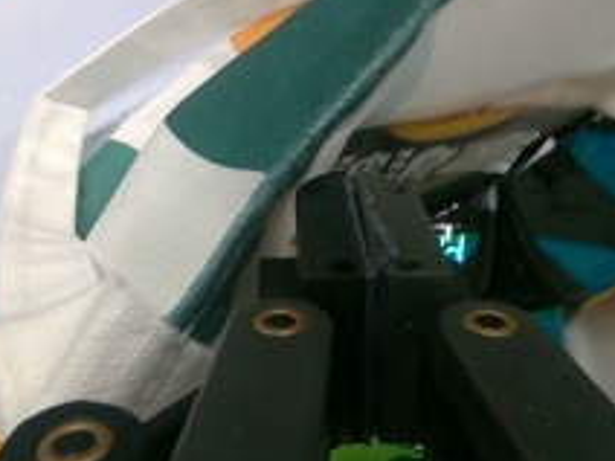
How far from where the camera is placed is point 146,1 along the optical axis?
357mm

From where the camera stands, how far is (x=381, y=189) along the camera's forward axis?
0.113 metres

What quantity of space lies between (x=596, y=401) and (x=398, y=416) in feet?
0.104

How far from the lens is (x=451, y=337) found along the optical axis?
0.073m

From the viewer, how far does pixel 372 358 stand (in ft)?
0.283

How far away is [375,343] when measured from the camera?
8.6 cm

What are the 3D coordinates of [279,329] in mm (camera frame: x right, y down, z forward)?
(-3, 12, 79)

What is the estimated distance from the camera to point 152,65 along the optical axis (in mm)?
294

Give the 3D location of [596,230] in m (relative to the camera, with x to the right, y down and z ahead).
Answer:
(0.086, 0.000, 0.188)

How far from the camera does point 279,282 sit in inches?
3.70

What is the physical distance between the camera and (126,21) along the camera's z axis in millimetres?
347

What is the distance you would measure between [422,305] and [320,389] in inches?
0.95

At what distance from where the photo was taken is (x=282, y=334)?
75mm

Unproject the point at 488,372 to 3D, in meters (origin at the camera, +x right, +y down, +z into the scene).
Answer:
(0.019, 0.015, 0.066)

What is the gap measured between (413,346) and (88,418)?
42 millimetres

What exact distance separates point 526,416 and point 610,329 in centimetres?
20.0

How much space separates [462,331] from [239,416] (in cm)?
2.9
